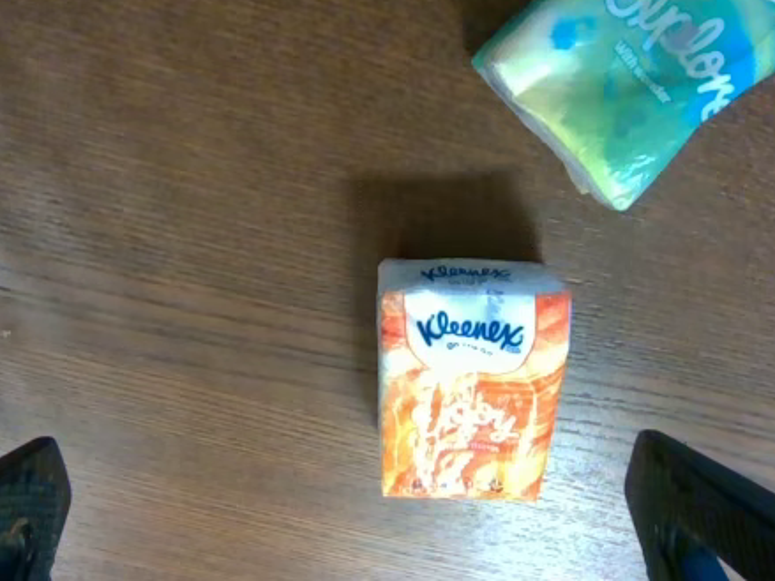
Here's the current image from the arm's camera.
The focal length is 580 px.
> The gripper tips — how far from the orange packet at x=474, y=313 in mm?
72
> The gripper tips — how far from the green packet at x=657, y=27 in mm?
116
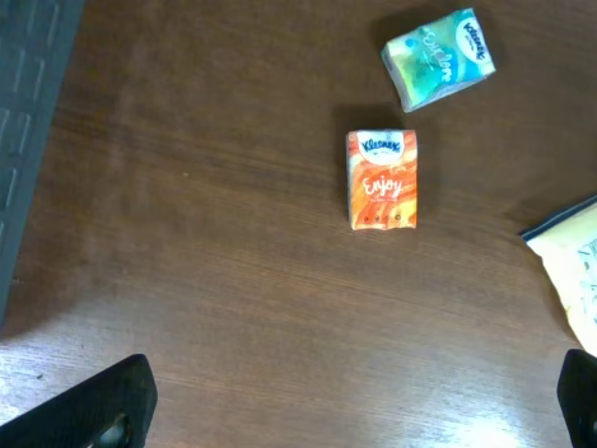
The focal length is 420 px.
> The gripper tips — how far from the orange pack in mm?
232
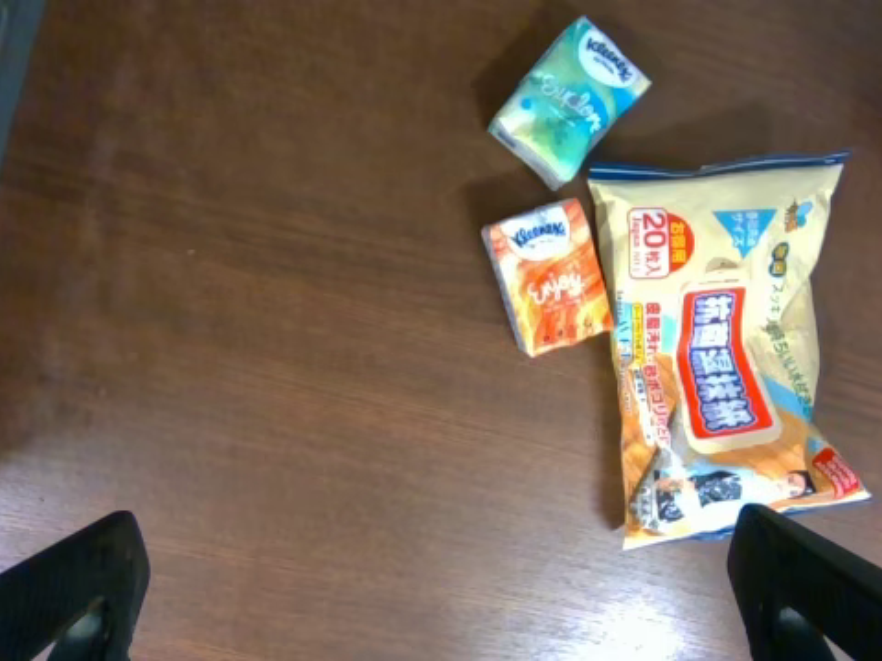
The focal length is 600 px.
> The gripper tips — how far from the orange pack at x=541, y=248 in mm?
234
